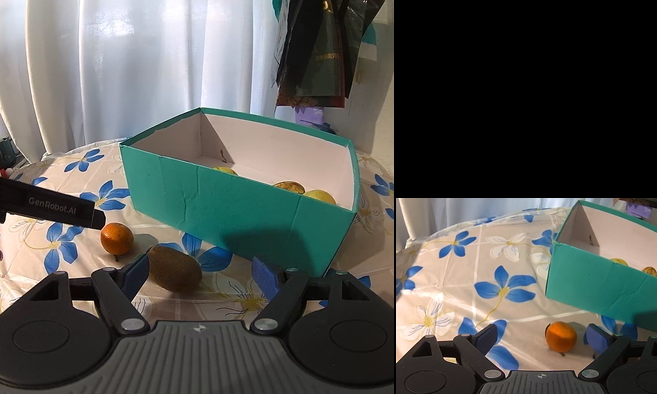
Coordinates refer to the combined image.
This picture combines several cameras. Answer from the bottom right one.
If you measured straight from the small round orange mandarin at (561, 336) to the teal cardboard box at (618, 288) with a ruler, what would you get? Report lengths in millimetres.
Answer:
99 mm
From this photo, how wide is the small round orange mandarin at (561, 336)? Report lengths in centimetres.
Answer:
4.3 cm
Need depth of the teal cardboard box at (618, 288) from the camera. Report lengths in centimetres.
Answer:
20.7 cm
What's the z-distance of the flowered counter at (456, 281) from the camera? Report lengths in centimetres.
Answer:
28.1 cm
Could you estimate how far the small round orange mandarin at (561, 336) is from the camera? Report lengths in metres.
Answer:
0.196 m
